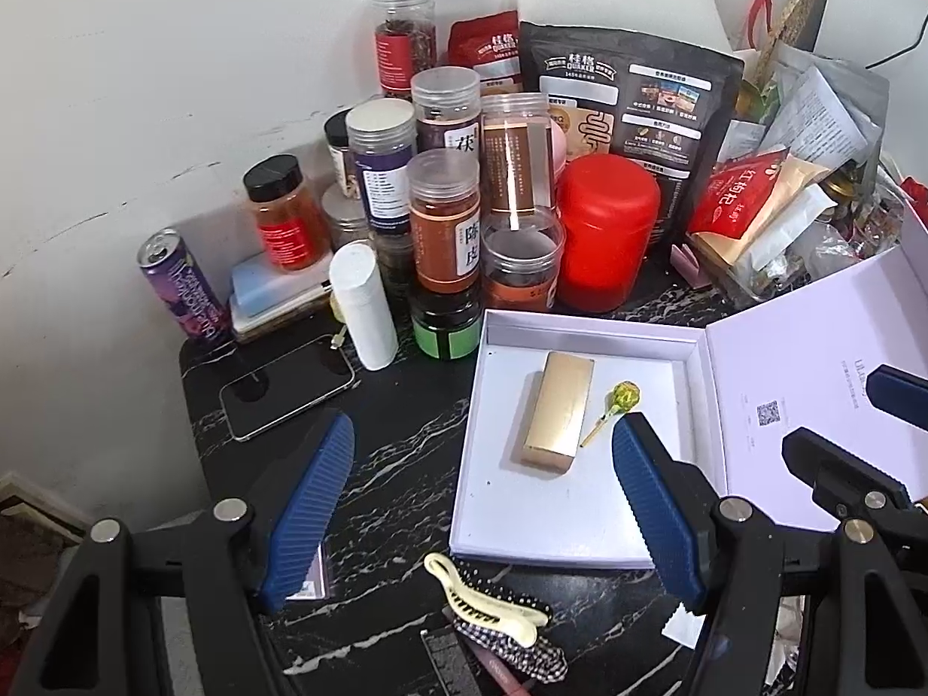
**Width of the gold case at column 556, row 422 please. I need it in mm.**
Roughly 44 millimeters.

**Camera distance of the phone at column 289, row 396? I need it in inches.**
Approximately 16.9 inches.

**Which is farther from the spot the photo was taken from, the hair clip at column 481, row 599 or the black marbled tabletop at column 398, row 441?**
Looks like the black marbled tabletop.

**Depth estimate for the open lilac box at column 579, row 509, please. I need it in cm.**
Depth: 35.9 centimeters.

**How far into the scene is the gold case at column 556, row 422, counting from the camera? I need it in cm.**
37.3 centimeters.

